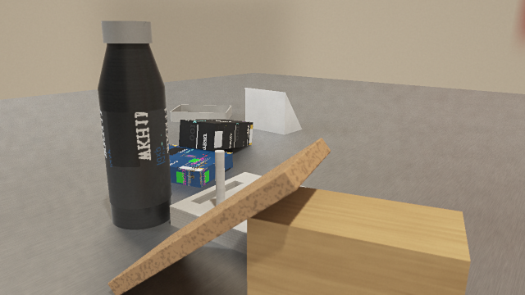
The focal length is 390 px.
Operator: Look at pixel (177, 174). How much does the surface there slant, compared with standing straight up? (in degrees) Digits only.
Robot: 0
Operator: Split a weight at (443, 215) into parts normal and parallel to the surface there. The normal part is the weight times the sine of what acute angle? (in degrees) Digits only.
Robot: 90
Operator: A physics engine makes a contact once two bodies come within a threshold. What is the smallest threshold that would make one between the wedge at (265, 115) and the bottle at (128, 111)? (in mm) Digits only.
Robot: 249
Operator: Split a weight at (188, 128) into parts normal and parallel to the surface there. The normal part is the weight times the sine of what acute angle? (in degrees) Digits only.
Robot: 10
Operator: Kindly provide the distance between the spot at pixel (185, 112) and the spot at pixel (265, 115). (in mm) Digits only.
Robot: 131
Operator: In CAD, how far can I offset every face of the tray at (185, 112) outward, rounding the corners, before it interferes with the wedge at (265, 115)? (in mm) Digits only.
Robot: 42
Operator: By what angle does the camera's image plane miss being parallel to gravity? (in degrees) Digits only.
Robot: 16
